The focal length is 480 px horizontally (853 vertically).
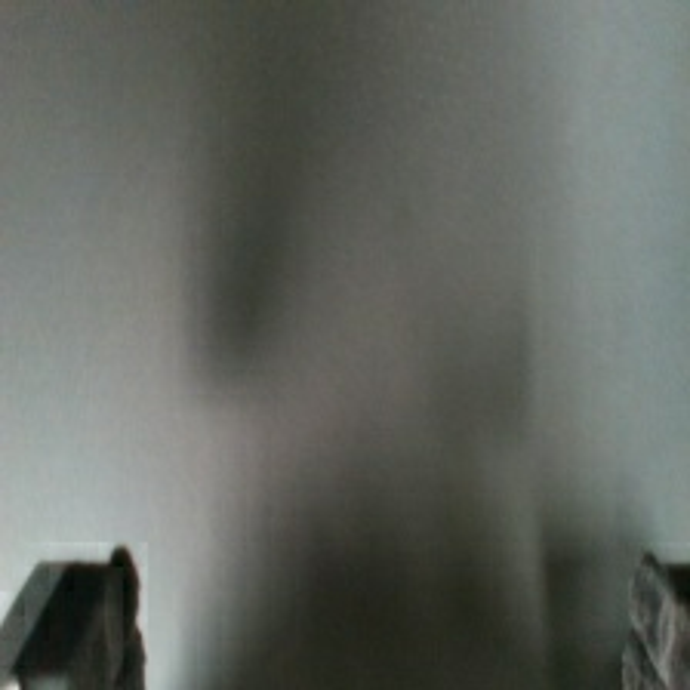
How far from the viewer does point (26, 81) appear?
0.090 m

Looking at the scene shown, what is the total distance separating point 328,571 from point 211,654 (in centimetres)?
2.8

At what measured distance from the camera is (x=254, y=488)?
0.341ft

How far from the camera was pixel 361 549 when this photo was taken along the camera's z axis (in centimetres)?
10.7

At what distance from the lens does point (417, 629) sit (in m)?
0.111

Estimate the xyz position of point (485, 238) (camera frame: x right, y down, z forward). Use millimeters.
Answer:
(27, -11, 99)

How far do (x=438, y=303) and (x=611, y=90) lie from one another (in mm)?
40

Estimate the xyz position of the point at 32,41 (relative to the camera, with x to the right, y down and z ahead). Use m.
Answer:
(-0.058, -0.031, 0.090)

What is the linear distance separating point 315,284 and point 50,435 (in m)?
0.057

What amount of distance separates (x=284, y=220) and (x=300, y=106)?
1.3cm

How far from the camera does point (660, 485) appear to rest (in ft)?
0.356

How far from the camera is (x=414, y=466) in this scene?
10.5 centimetres

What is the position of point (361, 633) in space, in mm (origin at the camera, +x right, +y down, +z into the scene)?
(3, 37, 110)

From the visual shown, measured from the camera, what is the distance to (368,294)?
99 millimetres

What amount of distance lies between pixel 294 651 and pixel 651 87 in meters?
0.100

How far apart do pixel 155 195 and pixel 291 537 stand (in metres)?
0.048

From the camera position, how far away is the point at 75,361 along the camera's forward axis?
0.098 m

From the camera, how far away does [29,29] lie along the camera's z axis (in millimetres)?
89
